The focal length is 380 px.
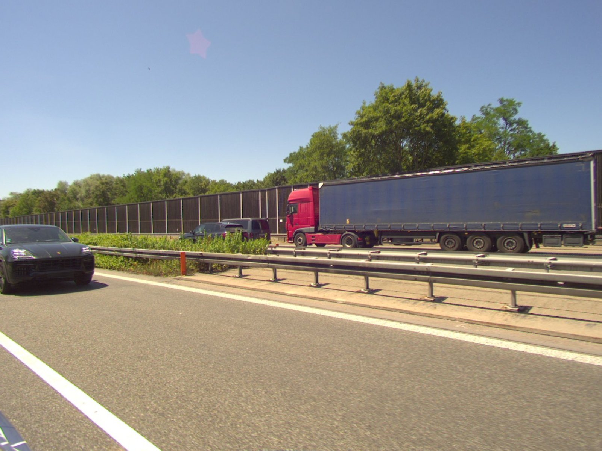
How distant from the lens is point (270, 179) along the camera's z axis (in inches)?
2985

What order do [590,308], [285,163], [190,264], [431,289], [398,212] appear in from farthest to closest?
1. [285,163]
2. [398,212]
3. [190,264]
4. [431,289]
5. [590,308]

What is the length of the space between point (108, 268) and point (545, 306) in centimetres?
1379

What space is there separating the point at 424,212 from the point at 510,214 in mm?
3846

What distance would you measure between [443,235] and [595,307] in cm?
1371

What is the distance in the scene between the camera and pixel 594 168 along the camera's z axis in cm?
1530

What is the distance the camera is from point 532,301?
6.52 meters

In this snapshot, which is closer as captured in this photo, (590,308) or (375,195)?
(590,308)

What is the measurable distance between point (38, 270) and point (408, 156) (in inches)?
1094

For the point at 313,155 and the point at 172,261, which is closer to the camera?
the point at 172,261

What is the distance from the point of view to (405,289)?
26.2 feet

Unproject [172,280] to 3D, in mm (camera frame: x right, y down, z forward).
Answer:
(-3941, 1625, 11331)

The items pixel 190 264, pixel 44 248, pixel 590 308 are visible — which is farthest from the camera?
pixel 44 248

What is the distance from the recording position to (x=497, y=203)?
17.5 metres

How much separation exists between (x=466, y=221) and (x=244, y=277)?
12.4 meters

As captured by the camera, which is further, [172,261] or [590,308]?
[172,261]

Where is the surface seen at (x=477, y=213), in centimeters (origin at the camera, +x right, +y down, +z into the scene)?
(828, -56, 1805)

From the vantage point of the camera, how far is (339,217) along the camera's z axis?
2291 centimetres

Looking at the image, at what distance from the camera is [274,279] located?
9.47m

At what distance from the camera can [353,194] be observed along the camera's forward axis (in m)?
22.2

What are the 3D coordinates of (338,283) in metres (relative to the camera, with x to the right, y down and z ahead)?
(0.88, 1.34, 8.97)

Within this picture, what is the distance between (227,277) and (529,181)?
13.9 metres

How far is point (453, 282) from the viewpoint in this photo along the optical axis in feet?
20.7
